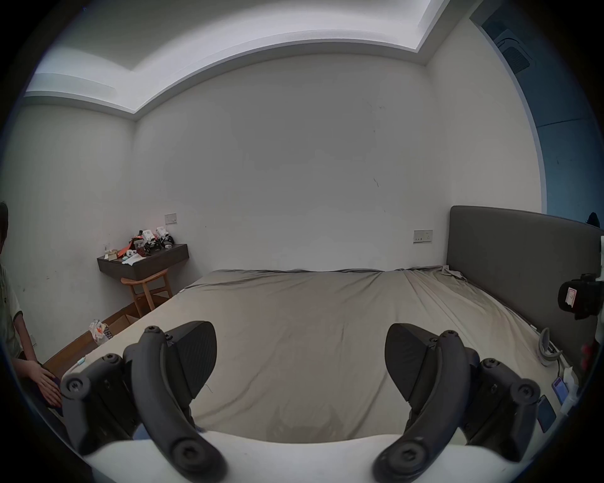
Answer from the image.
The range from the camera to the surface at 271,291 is 1.028 meters.
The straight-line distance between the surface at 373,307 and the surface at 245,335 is 0.605 meters.
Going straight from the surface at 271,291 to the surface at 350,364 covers 0.653 meters.
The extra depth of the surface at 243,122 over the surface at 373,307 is 0.350 meters.
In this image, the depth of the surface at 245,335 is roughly 0.639 meters.
